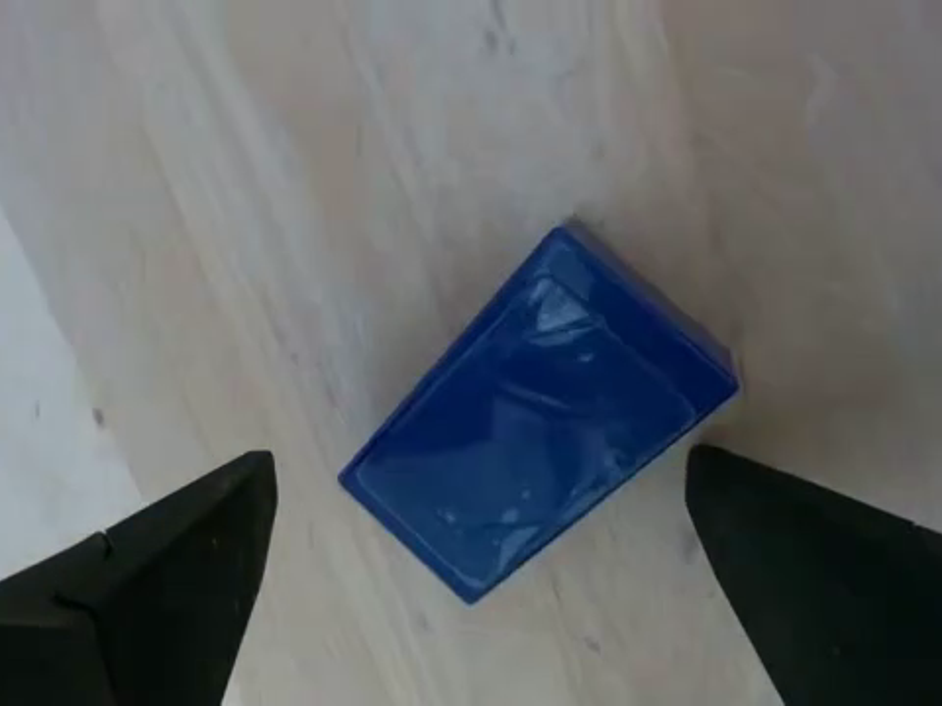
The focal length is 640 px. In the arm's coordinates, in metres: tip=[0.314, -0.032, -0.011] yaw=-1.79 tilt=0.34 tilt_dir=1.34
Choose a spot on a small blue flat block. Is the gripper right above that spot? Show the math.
Small blue flat block: pixel (538, 410)
Going straight down, the gripper lands at: (480, 470)
Gap right in the picture ~ 0.010 m
Gap up in the picture ~ 0.018 m
Picture right, in the arm's axes = (cos(yaw), sin(yaw)) = (cos(-1.79), sin(-1.79)) = (-0.217, -0.976)
Picture up, in the arm's axes = (-sin(yaw), cos(yaw)) = (0.976, -0.217)
Move = gap right * picture right + gap up * picture up = 0.010 * (-0.217, -0.976) + 0.018 * (0.976, -0.217) = (0.015, -0.014) m
Goal = tip + move = (0.314, -0.032) + (0.015, -0.014) = (0.329, -0.046) m
Distance to move = sqrt(0.015**2 + (-0.014)**2) = 0.021 m
Lined up (within 0.02 m)? 0.021 >= 0.02, so no
